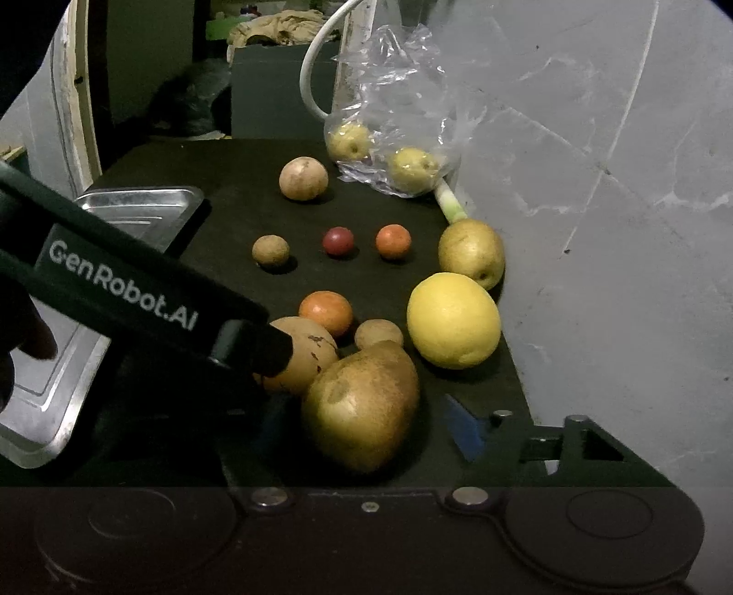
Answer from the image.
**What's the distance from my viewpoint to the spot at pixel (232, 43)?
A) 666 millimeters
B) 1088 millimeters
C) 1776 millimeters
D) 408 millimeters**
B

**The spot at pixel (381, 356) is how far from the camera?
A) 157 millimeters
B) 250 millimeters**
A

**Which is more close to camera, the spot at pixel (445, 308) or the spot at pixel (465, 143)?
A) the spot at pixel (445, 308)
B) the spot at pixel (465, 143)**
A

**What's the range from the camera to the spot at pixel (393, 519)?
A) 23 millimeters
B) 49 millimeters
C) 216 millimeters
D) 103 millimeters**
B

**Give me the range from the camera to the spot at pixel (522, 159).
A) 228 millimeters
B) 622 millimeters
C) 377 millimeters**
A

**How far back from the lens is the spot at pixel (237, 169)?
A) 695 millimeters
B) 381 millimeters**
B

